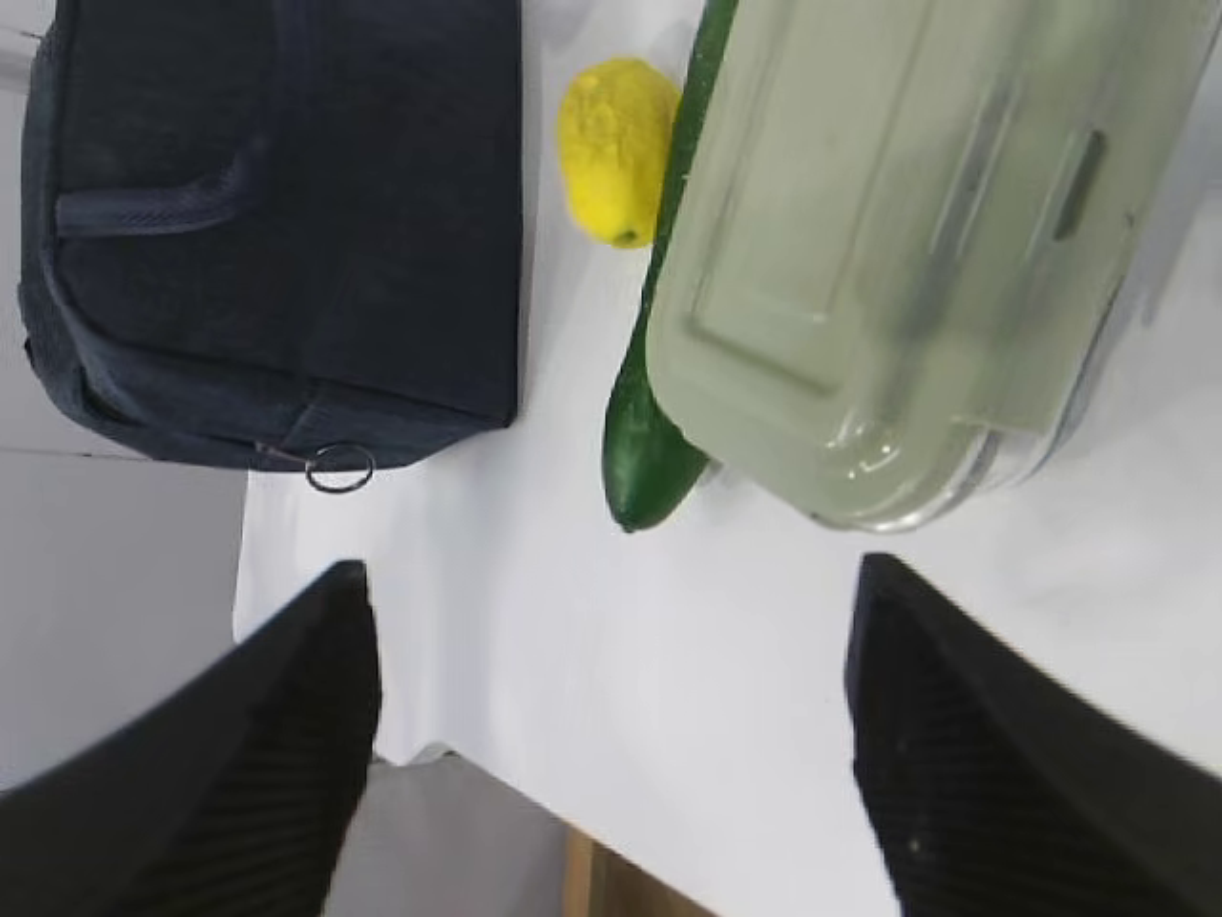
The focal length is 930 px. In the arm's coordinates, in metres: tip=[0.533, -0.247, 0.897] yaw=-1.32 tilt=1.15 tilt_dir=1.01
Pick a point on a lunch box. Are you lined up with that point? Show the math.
Lunch box: at (919, 249)
Where the gripper would land if lowered vertically: (1121, 648)
Gap right in the image ≈ 0.010 m (measured in the arm's xy plane; from this camera angle, the point appears left of the landing spot)
Gap up in the image ≈ 0.067 m
Image right, in the arm's axes = (cos(yaw), sin(yaw)) = (cos(-1.32), sin(-1.32)) = (0.248, -0.969)
Image up, in the arm's axes = (-sin(yaw), cos(yaw)) = (0.969, 0.248)
Move = gap right * image right + gap up * image up = 0.010 * (0.248, -0.969) + 0.067 * (0.969, 0.248) = (0.067, 0.007) m
Goal = tip + move = (0.533, -0.247) + (0.067, 0.007) = (0.600, -0.240) m
Length of the move = sqrt(0.067^2 + 0.007^2) = 0.067 m
Lined up (within 0.02 m)? 0.067 >= 0.02, so no
